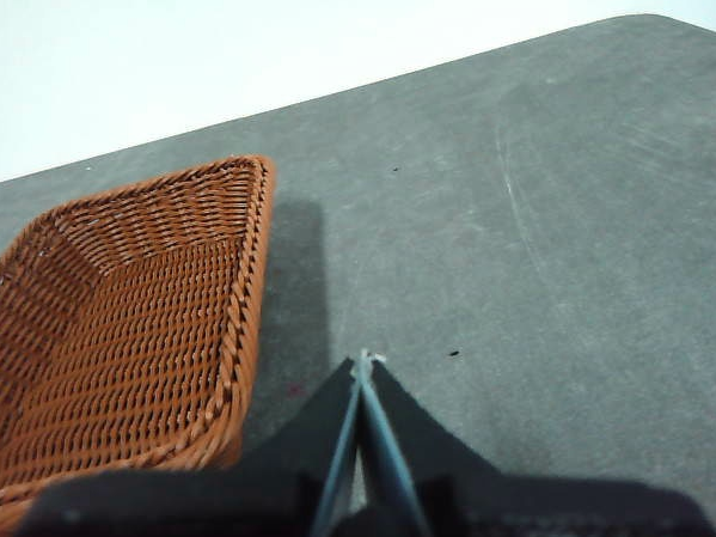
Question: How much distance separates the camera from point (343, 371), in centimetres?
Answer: 11.7

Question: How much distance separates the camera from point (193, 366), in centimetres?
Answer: 30.9

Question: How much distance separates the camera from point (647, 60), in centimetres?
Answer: 55.9

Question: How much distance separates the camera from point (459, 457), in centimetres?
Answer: 8.3

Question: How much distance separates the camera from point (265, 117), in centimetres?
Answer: 70.2

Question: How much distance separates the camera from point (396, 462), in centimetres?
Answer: 8.4

